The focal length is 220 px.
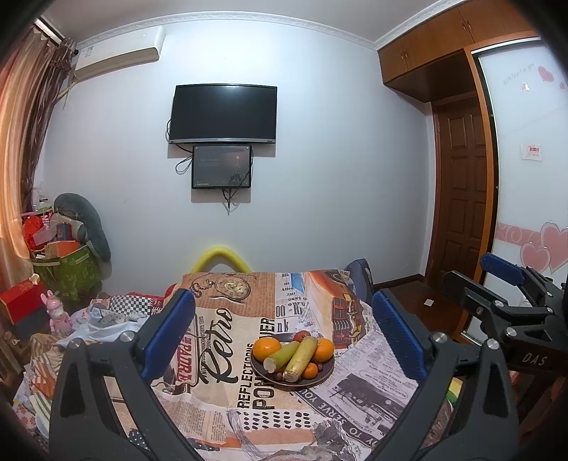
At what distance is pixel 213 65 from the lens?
1.227m

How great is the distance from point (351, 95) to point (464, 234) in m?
1.639

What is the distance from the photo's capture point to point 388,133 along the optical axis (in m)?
1.703

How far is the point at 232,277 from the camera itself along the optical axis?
2.642 ft

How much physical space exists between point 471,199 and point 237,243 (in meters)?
2.090

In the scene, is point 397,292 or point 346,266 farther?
point 397,292

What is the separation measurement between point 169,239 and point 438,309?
2.296 metres

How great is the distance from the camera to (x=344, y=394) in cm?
33.6

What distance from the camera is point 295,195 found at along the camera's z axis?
62.02 inches

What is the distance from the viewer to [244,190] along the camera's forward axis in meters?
1.472

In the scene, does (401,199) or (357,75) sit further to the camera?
(401,199)

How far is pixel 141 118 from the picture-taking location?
3.833 ft

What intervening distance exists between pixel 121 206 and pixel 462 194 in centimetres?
287.1

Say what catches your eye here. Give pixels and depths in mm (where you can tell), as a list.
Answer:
- dark cover (360, 279): 1582 mm
- green bag (67, 269)
- dark round plate (321, 376): 378 mm
- wooden door (458, 198): 1603 mm
- red fruit (302, 335)
- retro newspaper-print cloth (227, 340): 500 mm

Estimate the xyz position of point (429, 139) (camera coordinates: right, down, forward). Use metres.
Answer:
(1.561, -0.965, 1.840)

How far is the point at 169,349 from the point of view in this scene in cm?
7.3

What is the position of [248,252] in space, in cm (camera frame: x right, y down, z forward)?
(-26.2, 17.3, 155.7)
